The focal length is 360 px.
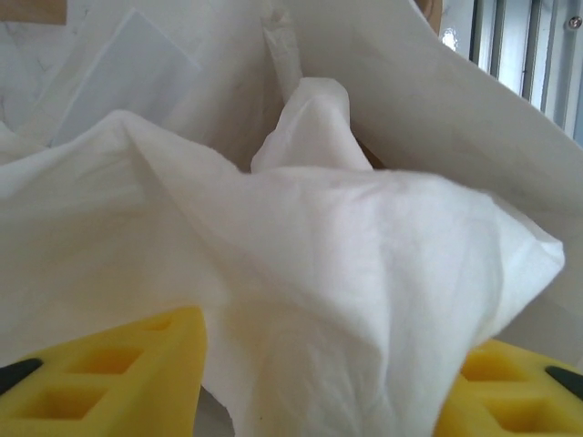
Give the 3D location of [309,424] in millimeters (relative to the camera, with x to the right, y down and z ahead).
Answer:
(4, 38, 65)

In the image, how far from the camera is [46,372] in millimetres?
61

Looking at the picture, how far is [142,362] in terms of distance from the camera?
65mm

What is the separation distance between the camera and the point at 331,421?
63mm

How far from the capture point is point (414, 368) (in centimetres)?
6.0

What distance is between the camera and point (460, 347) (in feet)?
0.204

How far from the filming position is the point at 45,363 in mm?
64

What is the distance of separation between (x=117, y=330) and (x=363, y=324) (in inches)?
2.07

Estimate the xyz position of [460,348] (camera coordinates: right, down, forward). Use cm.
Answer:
(3.0, 2.3, 6.2)

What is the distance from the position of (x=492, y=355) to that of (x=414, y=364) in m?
0.020

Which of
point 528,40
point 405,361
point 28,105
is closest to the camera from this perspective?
point 405,361

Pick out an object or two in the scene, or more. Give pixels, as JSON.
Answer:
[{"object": "crumpled white napkin", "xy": [320, 255]}]

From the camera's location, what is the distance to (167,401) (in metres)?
0.070

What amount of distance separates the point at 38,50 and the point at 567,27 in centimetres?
48.2

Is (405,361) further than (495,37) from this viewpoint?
No

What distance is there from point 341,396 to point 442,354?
19mm

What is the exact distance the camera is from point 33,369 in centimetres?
6.2

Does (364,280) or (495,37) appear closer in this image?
(364,280)
